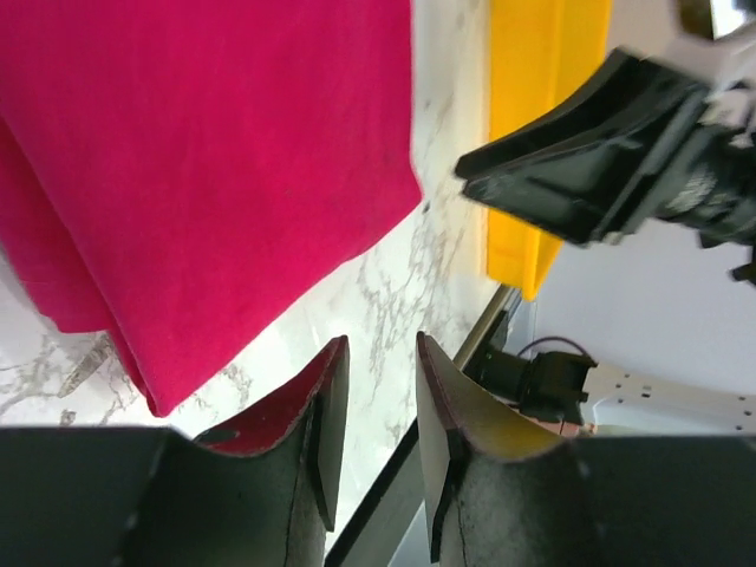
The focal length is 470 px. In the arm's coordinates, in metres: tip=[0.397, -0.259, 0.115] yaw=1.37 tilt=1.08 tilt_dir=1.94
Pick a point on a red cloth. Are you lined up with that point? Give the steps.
Red cloth: pixel (203, 154)
Where the gripper would land, going straight down: (210, 290)
Error right in the picture ~ 0.005 m
Error up in the picture ~ 0.054 m
Picture right, in the arm's axes = (cos(yaw), sin(yaw)) = (cos(1.37), sin(1.37)) = (0.199, 0.980)
Picture up, in the arm's axes = (-sin(yaw), cos(yaw)) = (-0.980, 0.199)
Move = error right * picture right + error up * picture up = 0.005 * (0.199, 0.980) + 0.054 * (-0.980, 0.199) = (-0.052, 0.016) m
Goal = tip + move = (0.397, -0.259) + (-0.052, 0.016) = (0.345, -0.243) m
Length of the move = sqrt((-0.052)**2 + 0.016**2) = 0.054 m
Lined up (within 0.02 m)? 0.054 >= 0.02, so no
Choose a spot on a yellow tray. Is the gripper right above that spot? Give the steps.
Yellow tray: pixel (547, 41)
Where the gripper would land, going straight down: (210, 290)
Error right in the picture ~ 0.340 m
Error up in the picture ~ 0.118 m
Picture right, in the arm's axes = (cos(yaw), sin(yaw)) = (cos(1.37), sin(1.37)) = (0.199, 0.980)
Picture up, in the arm's axes = (-sin(yaw), cos(yaw)) = (-0.980, 0.199)
Move = error right * picture right + error up * picture up = 0.340 * (0.199, 0.980) + 0.118 * (-0.980, 0.199) = (-0.048, 0.357) m
Goal = tip + move = (0.397, -0.259) + (-0.048, 0.357) = (0.349, 0.098) m
Length of the move = sqrt((-0.048)**2 + 0.357**2) = 0.360 m
Lined up (within 0.02 m)? 0.360 >= 0.02, so no
